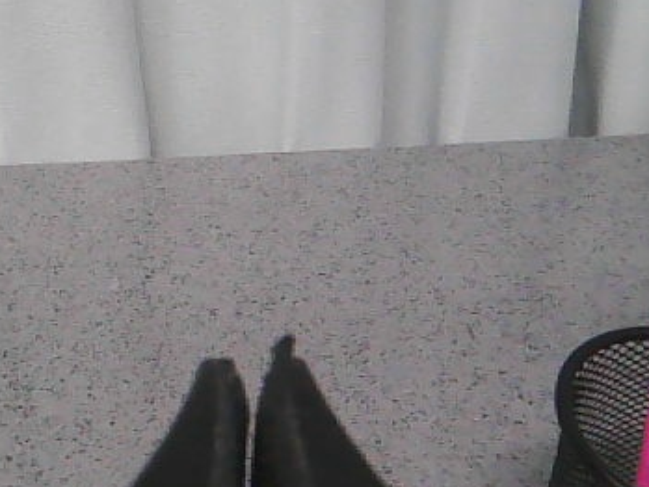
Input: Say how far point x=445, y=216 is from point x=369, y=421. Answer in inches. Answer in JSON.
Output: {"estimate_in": 6.9}
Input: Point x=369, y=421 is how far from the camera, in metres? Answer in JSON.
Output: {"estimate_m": 0.430}
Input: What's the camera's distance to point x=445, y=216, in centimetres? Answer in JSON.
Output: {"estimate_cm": 56.6}
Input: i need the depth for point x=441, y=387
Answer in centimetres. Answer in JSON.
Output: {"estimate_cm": 44.9}
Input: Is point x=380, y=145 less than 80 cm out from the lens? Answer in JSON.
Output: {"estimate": true}
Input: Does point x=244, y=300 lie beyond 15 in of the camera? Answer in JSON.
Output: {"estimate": true}
